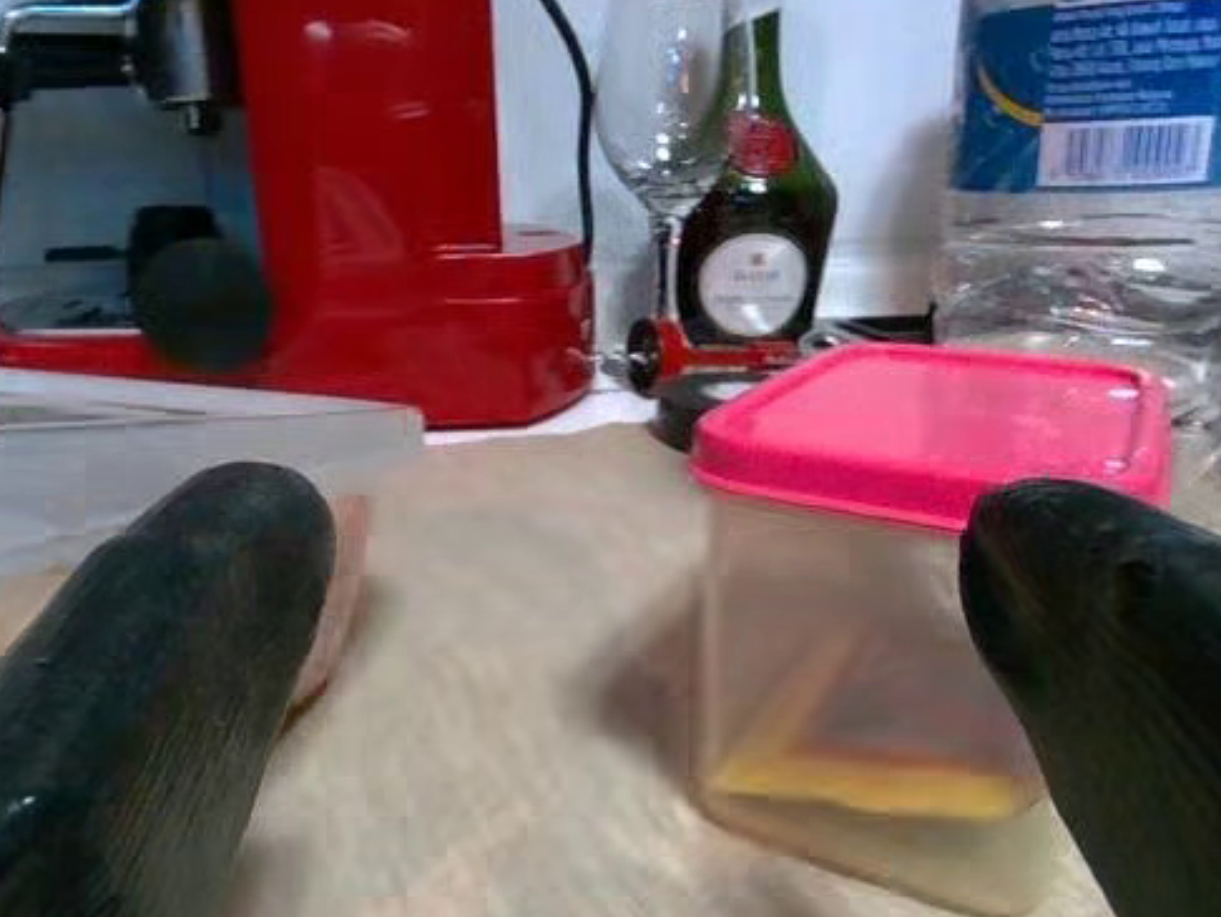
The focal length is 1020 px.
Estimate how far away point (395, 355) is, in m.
0.41
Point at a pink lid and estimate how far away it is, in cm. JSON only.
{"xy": [996, 423], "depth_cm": 16.0}
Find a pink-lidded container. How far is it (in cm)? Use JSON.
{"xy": [860, 744], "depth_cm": 15.2}
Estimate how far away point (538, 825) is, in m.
0.17
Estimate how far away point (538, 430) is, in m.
0.43
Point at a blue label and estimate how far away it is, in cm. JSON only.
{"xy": [1146, 84], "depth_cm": 19.1}
